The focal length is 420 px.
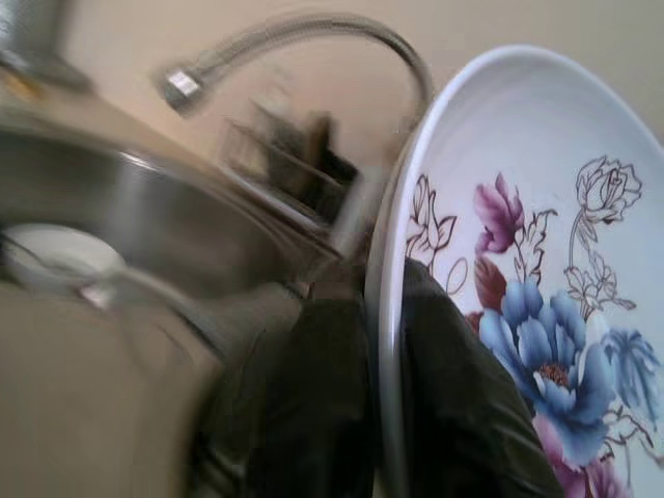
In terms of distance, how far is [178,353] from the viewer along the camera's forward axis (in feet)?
0.795

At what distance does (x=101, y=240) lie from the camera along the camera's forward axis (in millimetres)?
558

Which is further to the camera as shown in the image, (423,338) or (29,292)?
(29,292)

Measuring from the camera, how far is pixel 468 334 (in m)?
0.065

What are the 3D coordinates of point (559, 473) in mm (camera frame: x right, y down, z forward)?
(66, 67, 121)

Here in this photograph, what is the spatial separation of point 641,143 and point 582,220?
3.5 cm

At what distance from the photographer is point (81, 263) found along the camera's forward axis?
52.8 cm

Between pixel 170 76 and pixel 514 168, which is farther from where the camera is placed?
pixel 170 76

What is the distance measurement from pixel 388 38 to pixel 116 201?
0.400 m

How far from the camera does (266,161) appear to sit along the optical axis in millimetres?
583

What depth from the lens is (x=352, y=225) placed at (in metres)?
0.519

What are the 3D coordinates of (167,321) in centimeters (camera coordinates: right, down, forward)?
(-10.3, 5.0, 26.5)

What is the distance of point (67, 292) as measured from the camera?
0.473 metres

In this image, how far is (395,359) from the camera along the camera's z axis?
68 mm

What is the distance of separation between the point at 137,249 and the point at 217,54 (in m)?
0.297

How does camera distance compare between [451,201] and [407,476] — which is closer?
[407,476]

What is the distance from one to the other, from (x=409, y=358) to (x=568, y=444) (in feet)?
0.340

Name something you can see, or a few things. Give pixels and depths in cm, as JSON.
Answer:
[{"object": "plate", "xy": [518, 259], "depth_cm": 14.6}]
